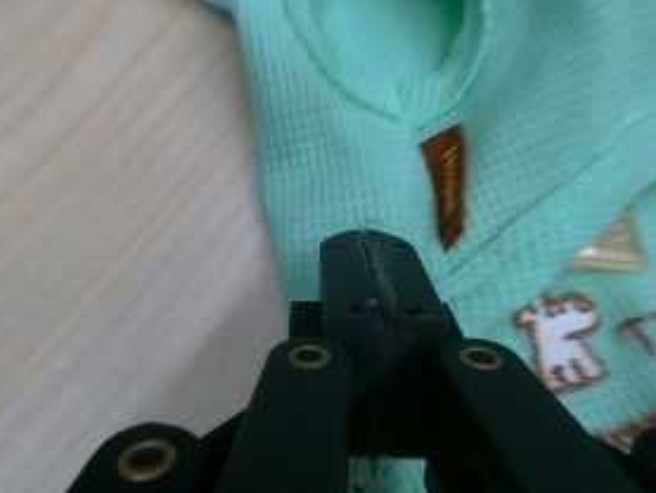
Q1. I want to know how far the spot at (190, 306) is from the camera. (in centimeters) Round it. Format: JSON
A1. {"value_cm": 12}

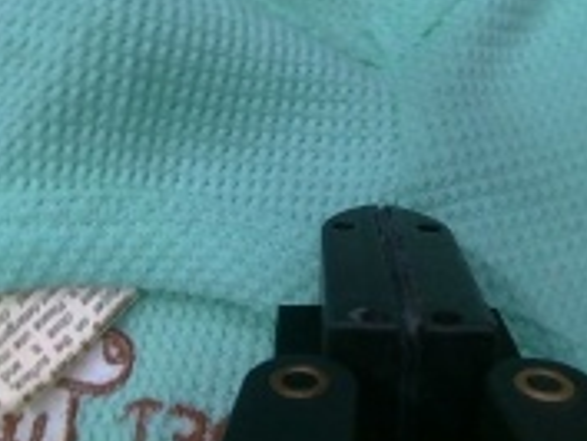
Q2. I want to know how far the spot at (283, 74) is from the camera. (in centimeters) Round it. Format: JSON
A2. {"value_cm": 12}

